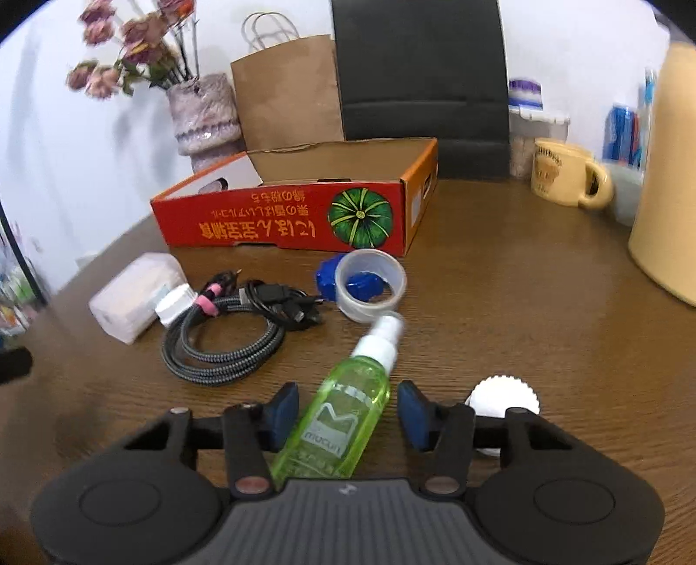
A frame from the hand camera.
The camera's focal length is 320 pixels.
What's the z-distance of the spot at pixel (113, 220) from the camera? Use a full sentence. The estimated depth of the spot at pixel (113, 220) from the camera is 80.9 cm.
Find which of the spot at pixel (262, 254) and the spot at pixel (369, 98) lies farther from the camera. Use a full sentence. Between the spot at pixel (262, 254) and the spot at pixel (369, 98), the greater distance from the camera belongs to the spot at pixel (369, 98).
Tell me the distance from the camera to the spot at pixel (528, 369). Use a full sentence. From the viewpoint of this photo, the spot at pixel (528, 369) is 17.2 cm away.
What is the range offset of the spot at pixel (419, 254) behind the spot at pixel (328, 509)? Use a full sentence. From the viewpoint, the spot at pixel (419, 254) is farther than the spot at pixel (328, 509) by approximately 23.7 cm.
Find the distance between the spot at pixel (262, 254) and the spot at pixel (419, 254). Use a full sentence. Between the spot at pixel (262, 254) and the spot at pixel (419, 254), the distance is 15.9 cm.
Please determine how far apart the spot at pixel (528, 369) and the spot at pixel (113, 220) are. Use a full sentence. The Euclidean distance from the spot at pixel (528, 369) to the spot at pixel (113, 220) measures 112.9 cm.
Checking: how far is the spot at pixel (181, 239) from my camera right now? Use a full sentence. From the viewpoint of this photo, the spot at pixel (181, 239) is 37.2 cm away.
